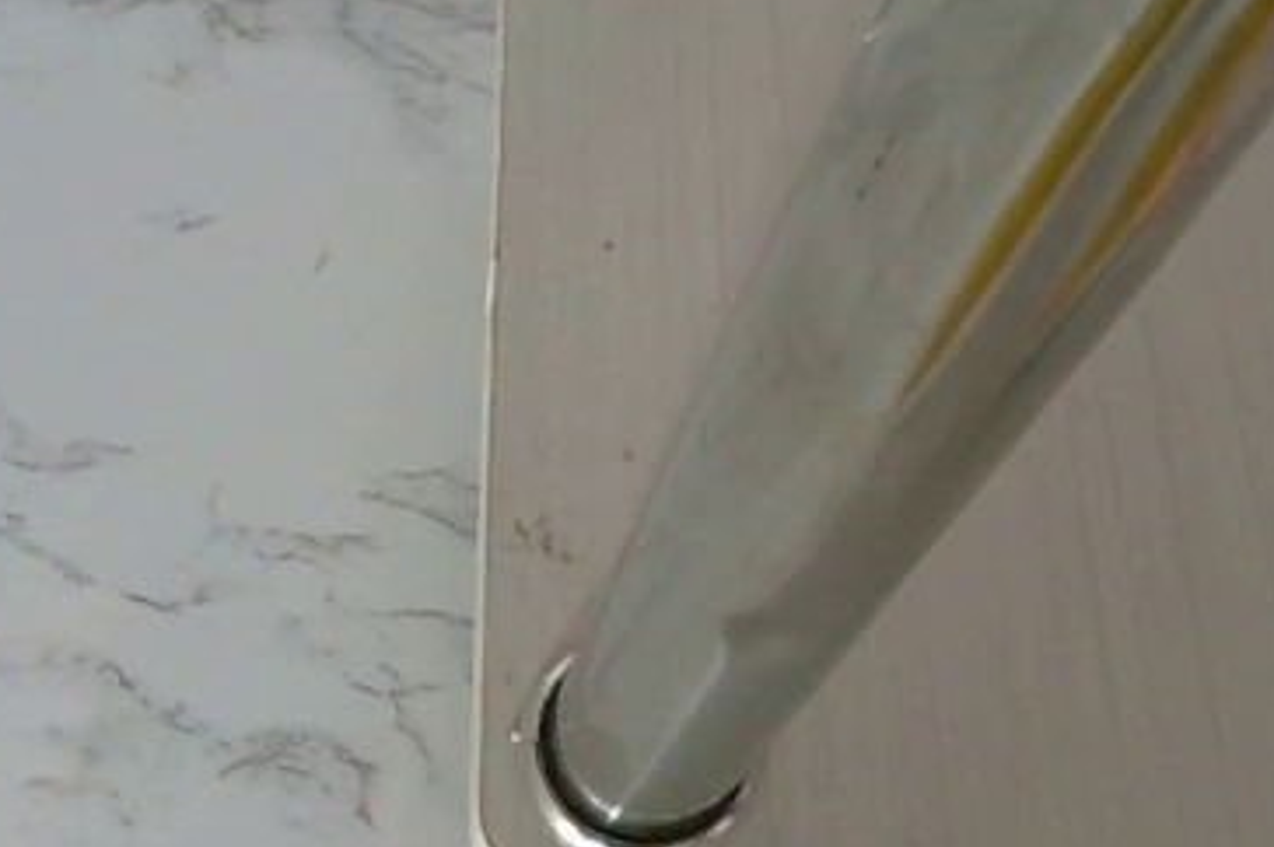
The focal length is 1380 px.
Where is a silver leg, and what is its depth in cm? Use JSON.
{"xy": [925, 274], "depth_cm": 7.3}
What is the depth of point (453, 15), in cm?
30.4
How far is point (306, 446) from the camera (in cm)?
25.1
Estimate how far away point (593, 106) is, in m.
0.221
